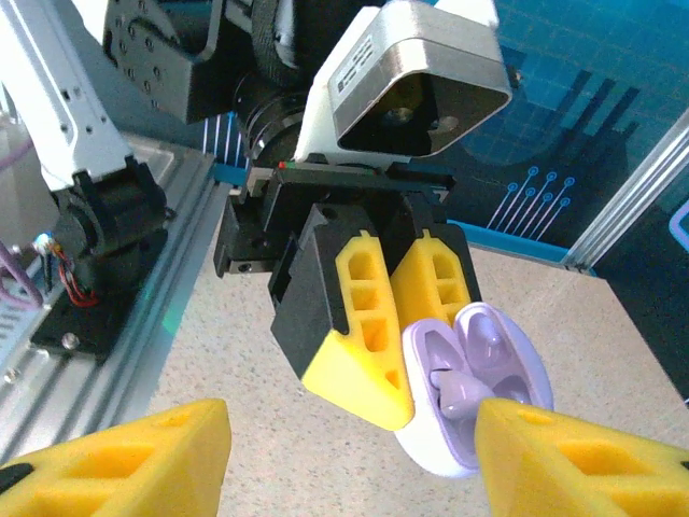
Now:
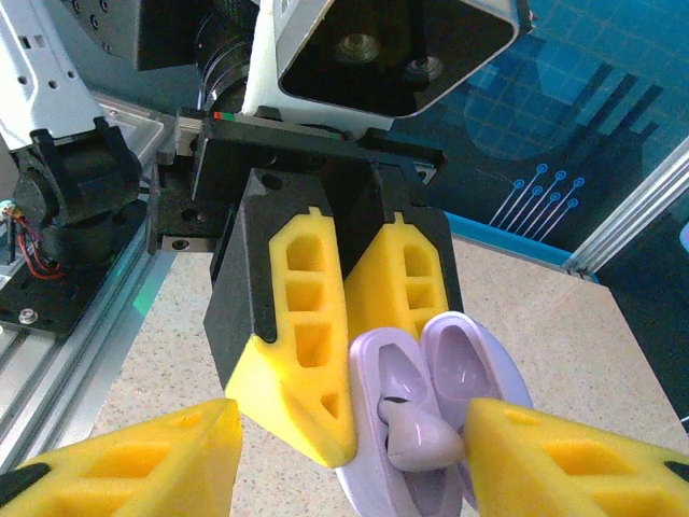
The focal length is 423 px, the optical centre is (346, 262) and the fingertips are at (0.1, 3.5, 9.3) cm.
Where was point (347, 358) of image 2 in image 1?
[400, 343]
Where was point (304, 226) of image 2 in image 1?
[358, 246]
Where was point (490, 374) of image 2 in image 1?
[511, 348]
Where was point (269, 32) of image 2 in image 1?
[322, 101]
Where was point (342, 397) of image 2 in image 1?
[401, 373]
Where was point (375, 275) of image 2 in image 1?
[411, 279]
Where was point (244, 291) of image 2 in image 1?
[321, 298]
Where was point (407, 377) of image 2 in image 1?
[447, 355]
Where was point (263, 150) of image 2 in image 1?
[319, 189]
